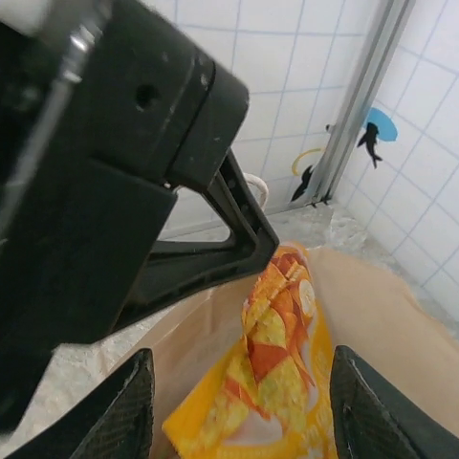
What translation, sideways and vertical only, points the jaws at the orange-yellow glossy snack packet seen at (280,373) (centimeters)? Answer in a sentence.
Move the gripper 1.8 centimetres right and 6.1 centimetres down.

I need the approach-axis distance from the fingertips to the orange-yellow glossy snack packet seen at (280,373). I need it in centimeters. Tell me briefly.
5.5 centimetres or so.

